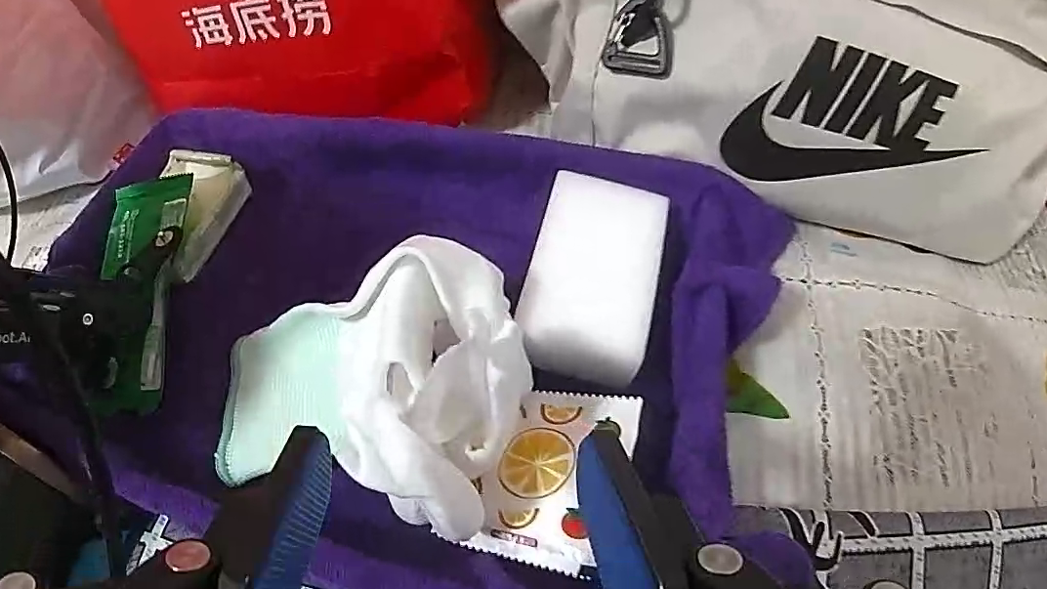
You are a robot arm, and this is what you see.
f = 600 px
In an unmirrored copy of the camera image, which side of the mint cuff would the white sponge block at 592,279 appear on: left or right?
right

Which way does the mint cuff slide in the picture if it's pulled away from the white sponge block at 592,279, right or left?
left

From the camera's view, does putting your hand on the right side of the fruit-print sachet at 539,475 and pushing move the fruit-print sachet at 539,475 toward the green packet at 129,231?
yes

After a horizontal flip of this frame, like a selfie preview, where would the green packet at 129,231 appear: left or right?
right

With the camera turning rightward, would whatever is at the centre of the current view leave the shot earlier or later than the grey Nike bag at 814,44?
earlier

